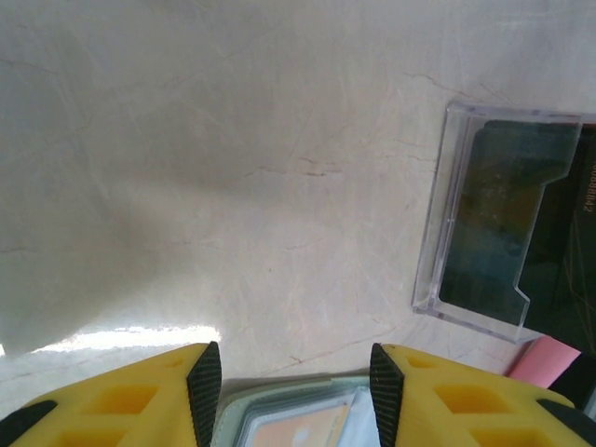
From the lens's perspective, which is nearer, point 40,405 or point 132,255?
point 40,405

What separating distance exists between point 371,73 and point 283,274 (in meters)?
0.08

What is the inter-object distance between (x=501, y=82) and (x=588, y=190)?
0.226 ft

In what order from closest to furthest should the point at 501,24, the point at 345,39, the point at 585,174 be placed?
the point at 345,39 < the point at 585,174 < the point at 501,24

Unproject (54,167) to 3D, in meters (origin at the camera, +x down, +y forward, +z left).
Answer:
(-0.013, 0.085, 0.056)

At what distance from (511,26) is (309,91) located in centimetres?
12.2

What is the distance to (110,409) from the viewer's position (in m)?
0.07

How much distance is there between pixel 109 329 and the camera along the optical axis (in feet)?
0.34

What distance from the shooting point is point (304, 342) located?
0.15m

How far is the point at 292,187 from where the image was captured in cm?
12.6

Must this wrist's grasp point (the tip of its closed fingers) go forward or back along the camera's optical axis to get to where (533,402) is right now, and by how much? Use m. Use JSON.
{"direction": "back", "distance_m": 0.032}

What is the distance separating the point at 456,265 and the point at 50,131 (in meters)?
0.17

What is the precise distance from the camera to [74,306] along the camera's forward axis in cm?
9.6

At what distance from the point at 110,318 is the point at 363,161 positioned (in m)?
0.10

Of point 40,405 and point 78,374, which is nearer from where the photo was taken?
point 40,405

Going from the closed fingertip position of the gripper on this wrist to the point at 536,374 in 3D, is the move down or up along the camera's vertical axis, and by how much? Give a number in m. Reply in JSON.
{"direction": "down", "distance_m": 0.090}

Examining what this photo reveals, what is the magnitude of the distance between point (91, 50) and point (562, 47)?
24.0cm

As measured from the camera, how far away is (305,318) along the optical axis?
0.15 metres

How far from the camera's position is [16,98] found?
77 mm

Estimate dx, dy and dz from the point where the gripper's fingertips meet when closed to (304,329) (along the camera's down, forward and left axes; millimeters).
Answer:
(8, 58, -4)

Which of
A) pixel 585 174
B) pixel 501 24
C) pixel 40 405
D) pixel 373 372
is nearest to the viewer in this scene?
pixel 40 405

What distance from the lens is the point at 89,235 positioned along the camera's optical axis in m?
0.09

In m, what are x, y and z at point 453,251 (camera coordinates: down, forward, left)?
(0.014, 0.182, -0.080)

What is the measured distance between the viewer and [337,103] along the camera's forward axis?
0.13 metres

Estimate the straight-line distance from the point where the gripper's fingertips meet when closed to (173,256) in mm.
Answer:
47

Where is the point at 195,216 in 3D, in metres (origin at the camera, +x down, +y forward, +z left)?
(-0.002, 0.108, 0.029)
